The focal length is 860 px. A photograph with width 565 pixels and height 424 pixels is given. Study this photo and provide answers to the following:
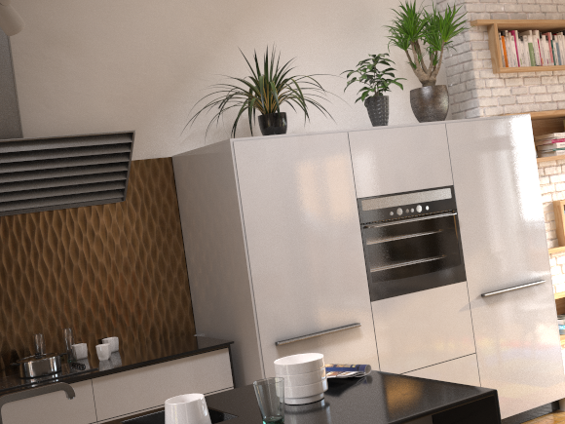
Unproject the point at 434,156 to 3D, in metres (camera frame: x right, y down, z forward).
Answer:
(0.93, -0.34, 5.24)

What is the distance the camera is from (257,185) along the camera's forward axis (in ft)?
15.1

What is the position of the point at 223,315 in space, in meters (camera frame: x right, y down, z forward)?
(-0.33, 0.58, 4.87)

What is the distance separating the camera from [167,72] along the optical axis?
5.24 metres

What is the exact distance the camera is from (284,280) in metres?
4.66

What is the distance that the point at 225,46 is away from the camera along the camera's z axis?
5452 mm

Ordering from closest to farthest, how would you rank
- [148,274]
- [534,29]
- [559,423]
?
1. [148,274]
2. [559,423]
3. [534,29]

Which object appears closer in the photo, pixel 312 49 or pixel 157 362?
pixel 157 362

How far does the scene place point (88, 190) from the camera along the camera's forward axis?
4825 mm

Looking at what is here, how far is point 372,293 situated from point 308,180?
762mm

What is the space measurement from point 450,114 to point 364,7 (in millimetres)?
1033

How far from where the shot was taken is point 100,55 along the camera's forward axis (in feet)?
16.5

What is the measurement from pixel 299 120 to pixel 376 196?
97 centimetres

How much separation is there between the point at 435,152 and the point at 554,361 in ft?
5.42

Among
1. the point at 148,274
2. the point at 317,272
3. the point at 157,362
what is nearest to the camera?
the point at 157,362

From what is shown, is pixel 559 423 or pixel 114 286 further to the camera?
pixel 559 423

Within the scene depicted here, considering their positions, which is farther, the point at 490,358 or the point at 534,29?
the point at 534,29

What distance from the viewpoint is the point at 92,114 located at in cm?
499

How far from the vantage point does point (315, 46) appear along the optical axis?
19.0ft

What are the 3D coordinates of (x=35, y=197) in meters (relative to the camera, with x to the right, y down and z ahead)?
(-1.32, -0.08, 4.68)

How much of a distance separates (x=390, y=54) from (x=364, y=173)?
1483mm

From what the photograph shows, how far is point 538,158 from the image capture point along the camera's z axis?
6.29m

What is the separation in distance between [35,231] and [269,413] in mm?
2470
